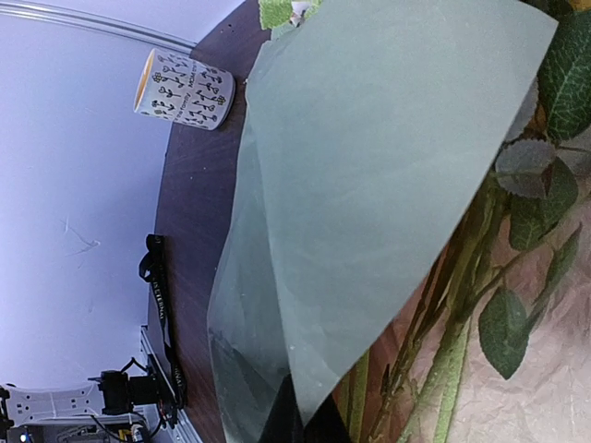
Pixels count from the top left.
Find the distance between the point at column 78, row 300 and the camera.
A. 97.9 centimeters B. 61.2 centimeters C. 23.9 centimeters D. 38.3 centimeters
B
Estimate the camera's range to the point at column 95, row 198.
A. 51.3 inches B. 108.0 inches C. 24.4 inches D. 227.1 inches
C
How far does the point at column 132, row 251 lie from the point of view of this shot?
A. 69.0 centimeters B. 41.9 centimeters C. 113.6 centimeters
A
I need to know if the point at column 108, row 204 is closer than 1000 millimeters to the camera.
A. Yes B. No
A
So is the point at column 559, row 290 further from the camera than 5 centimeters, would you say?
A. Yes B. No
A
